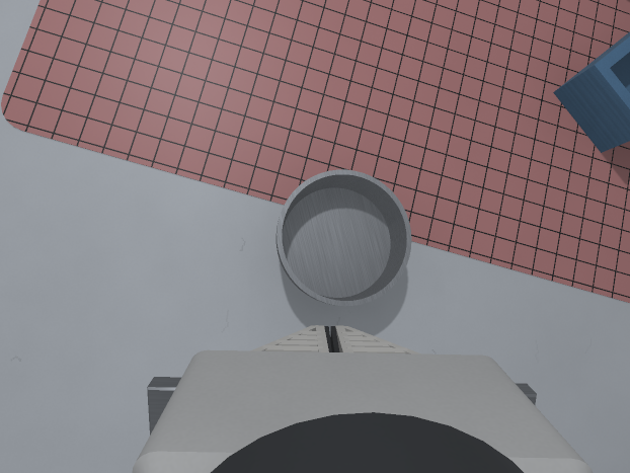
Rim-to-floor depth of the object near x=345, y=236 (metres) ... 0.018
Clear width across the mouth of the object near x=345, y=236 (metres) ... 0.056
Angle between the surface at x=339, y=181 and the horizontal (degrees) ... 85
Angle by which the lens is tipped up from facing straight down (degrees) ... 12
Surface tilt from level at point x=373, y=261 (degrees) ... 0
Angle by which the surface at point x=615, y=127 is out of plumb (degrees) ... 0
